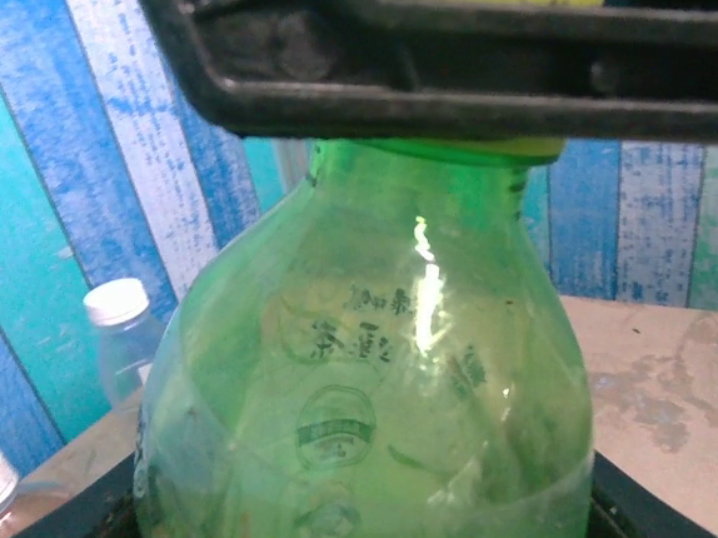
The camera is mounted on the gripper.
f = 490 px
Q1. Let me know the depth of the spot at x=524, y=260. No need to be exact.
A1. Looks like 7 centimetres.

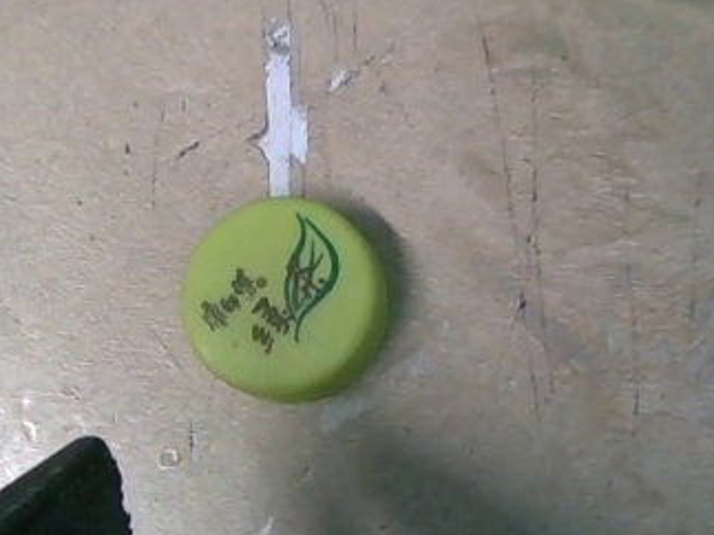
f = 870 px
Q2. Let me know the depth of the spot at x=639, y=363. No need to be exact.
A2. Looks like 13 centimetres.

